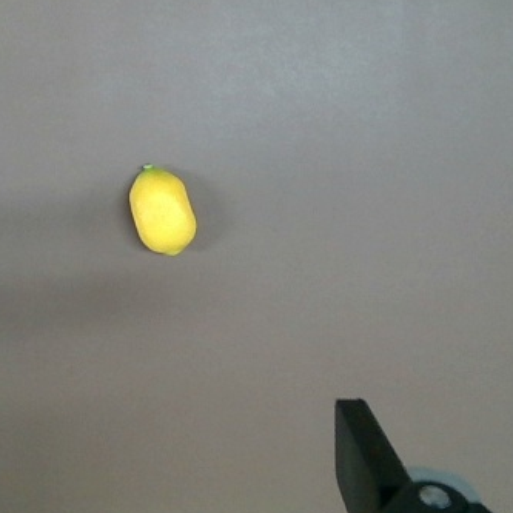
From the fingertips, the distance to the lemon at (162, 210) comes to 41.0 centimeters.
